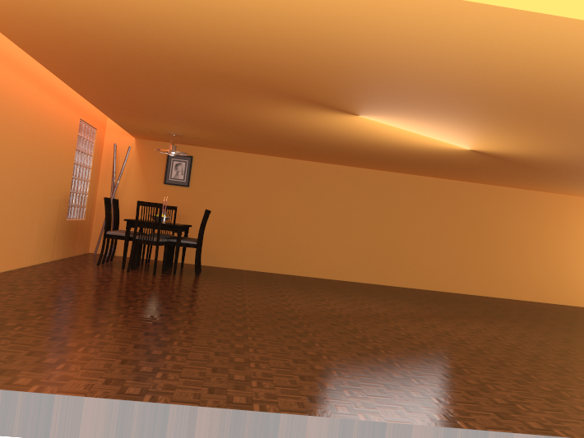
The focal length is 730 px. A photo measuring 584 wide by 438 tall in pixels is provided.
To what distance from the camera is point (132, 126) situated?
913cm

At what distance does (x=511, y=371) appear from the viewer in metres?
4.41

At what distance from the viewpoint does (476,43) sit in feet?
11.5

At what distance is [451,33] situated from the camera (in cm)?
337

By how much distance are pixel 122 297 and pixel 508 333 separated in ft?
11.0

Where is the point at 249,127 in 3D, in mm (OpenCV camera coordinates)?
(-451, -979, 7836)

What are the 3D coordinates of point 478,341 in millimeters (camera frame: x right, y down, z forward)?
(1454, 957, 5635)

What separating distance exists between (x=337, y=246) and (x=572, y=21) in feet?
26.4

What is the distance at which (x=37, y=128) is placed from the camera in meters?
7.27

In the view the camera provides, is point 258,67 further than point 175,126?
No

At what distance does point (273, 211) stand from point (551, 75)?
7172 mm

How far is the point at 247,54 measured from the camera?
4390 millimetres

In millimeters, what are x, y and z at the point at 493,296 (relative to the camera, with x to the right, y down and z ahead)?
(3106, 1191, 11081)

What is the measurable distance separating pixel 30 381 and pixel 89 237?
7.80 meters

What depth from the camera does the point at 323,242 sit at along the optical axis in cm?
1089

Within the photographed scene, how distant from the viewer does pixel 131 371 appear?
331cm

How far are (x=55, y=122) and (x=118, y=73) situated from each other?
8.53 ft

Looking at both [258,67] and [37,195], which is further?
[37,195]

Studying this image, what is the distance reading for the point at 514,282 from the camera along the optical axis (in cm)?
1110

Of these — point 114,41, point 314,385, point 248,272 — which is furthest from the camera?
point 248,272

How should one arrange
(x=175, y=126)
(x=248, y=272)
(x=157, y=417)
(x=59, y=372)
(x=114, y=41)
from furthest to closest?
(x=248, y=272) > (x=175, y=126) > (x=114, y=41) > (x=59, y=372) > (x=157, y=417)

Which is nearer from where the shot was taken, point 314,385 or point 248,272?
point 314,385

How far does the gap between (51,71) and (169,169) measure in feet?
16.0
